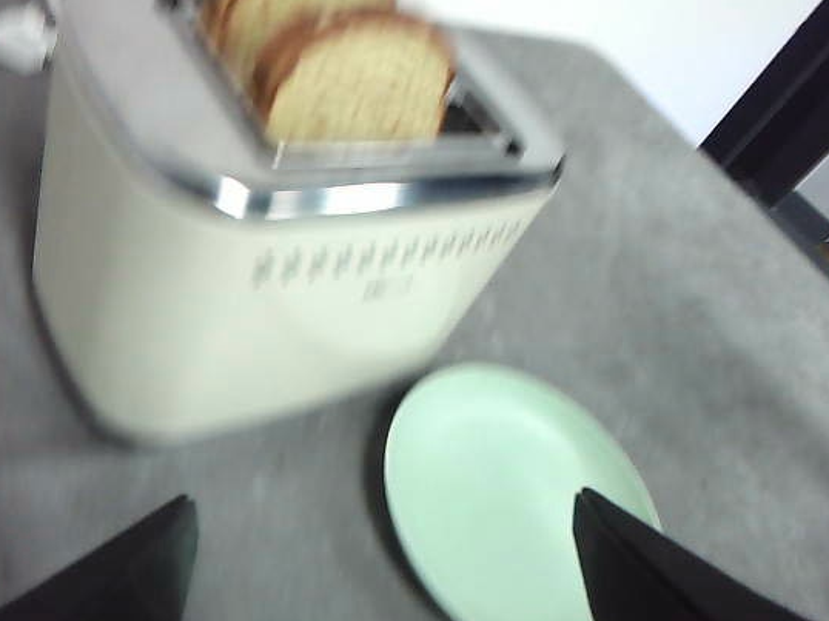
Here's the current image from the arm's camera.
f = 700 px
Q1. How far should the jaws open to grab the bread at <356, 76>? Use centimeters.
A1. The bread at <356, 76>: about 5.4cm.

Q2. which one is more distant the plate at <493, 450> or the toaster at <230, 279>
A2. The plate, by depth.

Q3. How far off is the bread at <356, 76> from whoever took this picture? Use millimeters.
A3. 310mm from the camera.

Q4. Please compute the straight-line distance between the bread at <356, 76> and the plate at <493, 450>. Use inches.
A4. Around 11.1in.

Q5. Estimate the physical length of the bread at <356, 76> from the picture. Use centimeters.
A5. Roughly 9.6cm at its longest.

